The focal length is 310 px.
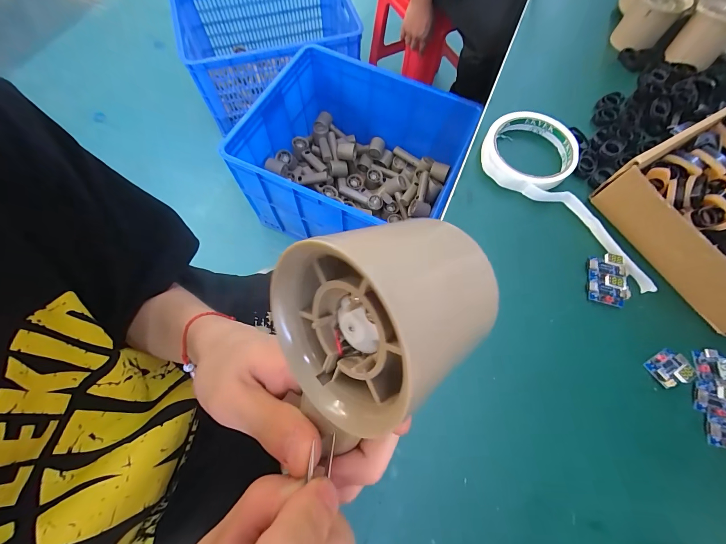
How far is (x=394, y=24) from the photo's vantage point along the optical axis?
1060mm

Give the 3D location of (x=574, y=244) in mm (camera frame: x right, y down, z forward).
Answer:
(203, -27, 293)

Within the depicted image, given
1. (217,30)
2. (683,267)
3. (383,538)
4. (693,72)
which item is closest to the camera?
(383,538)

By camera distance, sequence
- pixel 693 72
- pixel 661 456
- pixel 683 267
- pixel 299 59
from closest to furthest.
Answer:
pixel 661 456 < pixel 683 267 < pixel 693 72 < pixel 299 59

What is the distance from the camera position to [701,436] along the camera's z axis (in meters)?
0.234

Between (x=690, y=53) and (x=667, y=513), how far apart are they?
48.1 centimetres

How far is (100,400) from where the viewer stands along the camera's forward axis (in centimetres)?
24.6

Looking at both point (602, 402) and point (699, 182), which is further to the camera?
point (699, 182)

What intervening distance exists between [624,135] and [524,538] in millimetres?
379

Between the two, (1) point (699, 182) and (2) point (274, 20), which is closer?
(1) point (699, 182)

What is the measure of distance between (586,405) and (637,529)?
8.0 centimetres

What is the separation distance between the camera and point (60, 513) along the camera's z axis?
188 millimetres

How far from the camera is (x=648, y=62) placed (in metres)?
0.374

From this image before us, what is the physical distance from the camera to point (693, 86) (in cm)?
35.0

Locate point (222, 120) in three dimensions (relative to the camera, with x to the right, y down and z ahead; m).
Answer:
(-0.501, -0.544, 1.094)

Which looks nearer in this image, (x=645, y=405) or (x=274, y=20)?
(x=645, y=405)

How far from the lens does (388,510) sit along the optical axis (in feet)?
0.707

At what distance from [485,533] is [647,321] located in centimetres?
22.0

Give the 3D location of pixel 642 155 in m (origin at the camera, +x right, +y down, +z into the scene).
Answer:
(0.239, -0.099, 0.260)

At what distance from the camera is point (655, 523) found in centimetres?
21.3

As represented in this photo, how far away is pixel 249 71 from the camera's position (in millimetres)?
977

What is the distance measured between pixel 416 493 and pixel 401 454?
0.088 feet

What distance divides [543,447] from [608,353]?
9.9 cm
